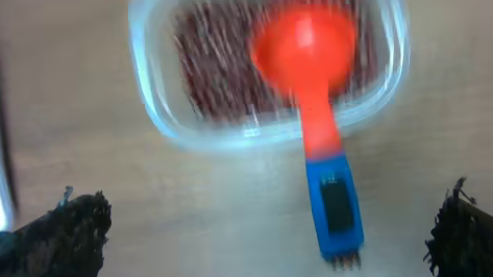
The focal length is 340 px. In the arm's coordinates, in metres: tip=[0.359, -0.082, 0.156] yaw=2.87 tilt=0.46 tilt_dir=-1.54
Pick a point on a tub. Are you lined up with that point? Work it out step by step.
Tub: at (153, 19)
Where the gripper would land: (299, 158)
Gap right in the picture: about -0.096 m
Gap up in the picture: about 0.081 m
Picture right, in the arm's axes = (cos(yaw), sin(yaw)) = (cos(2.87), sin(2.87)) = (-0.963, 0.268)
Picture up, in the arm's axes = (-sin(yaw), cos(yaw)) = (-0.268, -0.963)
Move = gap right * picture right + gap up * picture up = -0.096 * (-0.963, 0.268) + 0.081 * (-0.268, -0.963) = (0.071, -0.104) m
Goal = tip + move = (0.359, -0.082) + (0.071, -0.104) = (0.430, -0.186) m
Length of the move = sqrt(0.071^2 + (-0.104)^2) = 0.126 m
Lined up (within 0.02 m)? 0.126 >= 0.02, so no
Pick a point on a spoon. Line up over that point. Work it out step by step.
Spoon: at (303, 45)
Where the gripper would land: (299, 158)
Gap right in the picture: about -0.001 m
Gap up in the picture: about 0.065 m
Picture right, in the arm's axes = (cos(yaw), sin(yaw)) = (cos(2.87), sin(2.87)) = (-0.963, 0.268)
Picture up, in the arm's axes = (-sin(yaw), cos(yaw)) = (-0.268, -0.963)
Move = gap right * picture right + gap up * picture up = -0.001 * (-0.963, 0.268) + 0.065 * (-0.268, -0.963) = (-0.016, -0.063) m
Goal = tip + move = (0.359, -0.082) + (-0.016, -0.063) = (0.343, -0.145) m
Length of the move = sqrt((-0.016)^2 + (-0.063)^2) = 0.065 m
Lined up already (within 0.02 m)? 0.065 >= 0.02, so no
